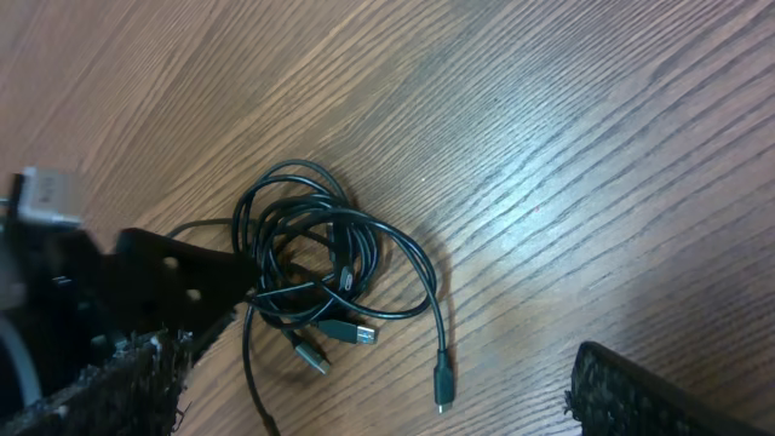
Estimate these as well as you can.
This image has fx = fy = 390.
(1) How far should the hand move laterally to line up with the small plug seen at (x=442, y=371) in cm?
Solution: right: 3.5 cm
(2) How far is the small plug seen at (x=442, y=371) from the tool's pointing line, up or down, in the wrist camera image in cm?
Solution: down: 11.6 cm
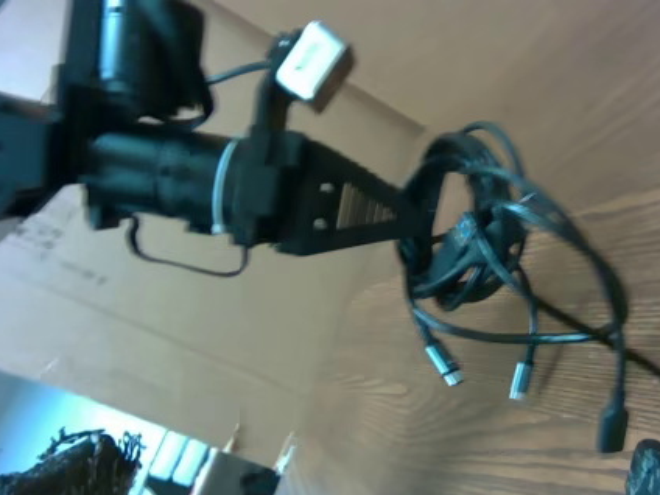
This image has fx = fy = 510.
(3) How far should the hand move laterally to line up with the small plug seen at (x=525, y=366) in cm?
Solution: right: 9.8 cm
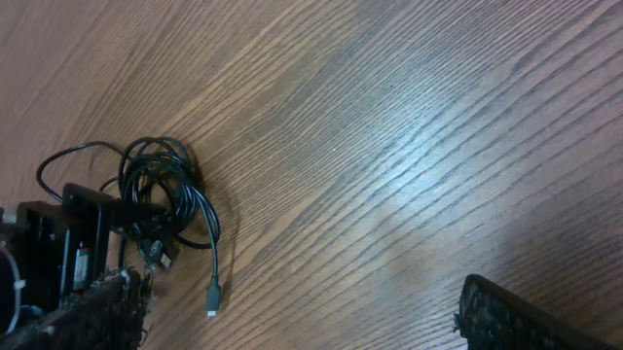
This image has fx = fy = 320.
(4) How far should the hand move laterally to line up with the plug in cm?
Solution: left: 9.3 cm
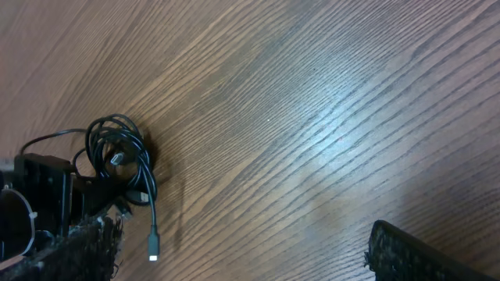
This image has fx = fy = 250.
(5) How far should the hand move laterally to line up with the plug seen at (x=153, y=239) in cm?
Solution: left: 11.1 cm
